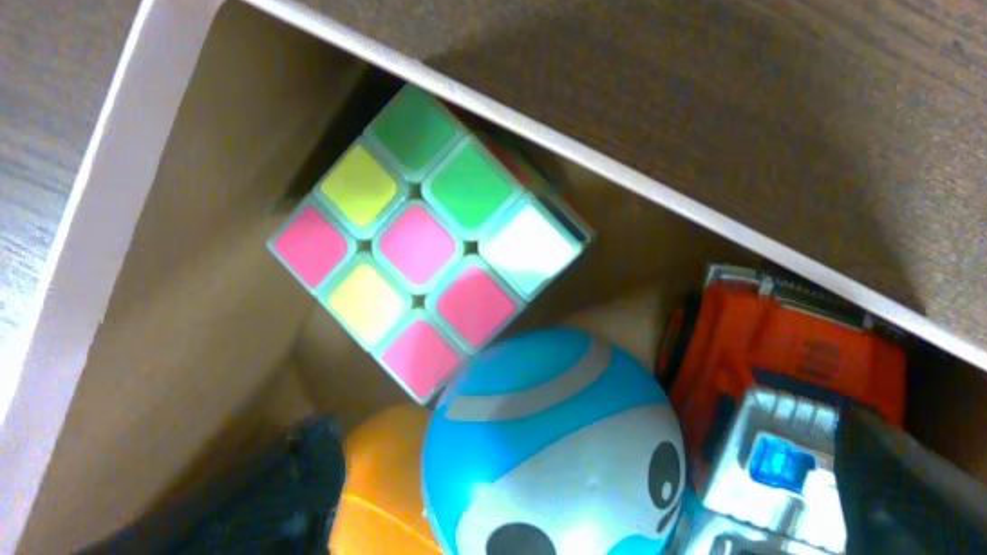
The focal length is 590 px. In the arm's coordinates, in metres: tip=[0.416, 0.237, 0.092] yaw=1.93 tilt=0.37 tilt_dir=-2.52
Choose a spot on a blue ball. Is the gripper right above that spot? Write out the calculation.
Blue ball: at (552, 449)
Spot straight below the gripper: (586, 383)
Gap right in the image ≈ -0.005 m
Gap up in the image ≈ -0.011 m
Image right, in the arm's axes = (cos(yaw), sin(yaw)) = (cos(1.93), sin(1.93)) = (-0.352, 0.936)
Image up, in the arm's axes = (-sin(yaw), cos(yaw)) = (-0.936, -0.352)
Move = gap right * image right + gap up * image up = -0.005 * (-0.352, 0.936) + (-0.011) * (-0.936, -0.352) = (0.012, -0.001) m
Goal = tip + move = (0.416, 0.237) + (0.012, -0.001) = (0.428, 0.236) m
Length of the move = sqrt(0.012^2 + (-0.001)^2) = 0.012 m
Lined up (within 0.02 m)? 0.012 < 0.02, so yes
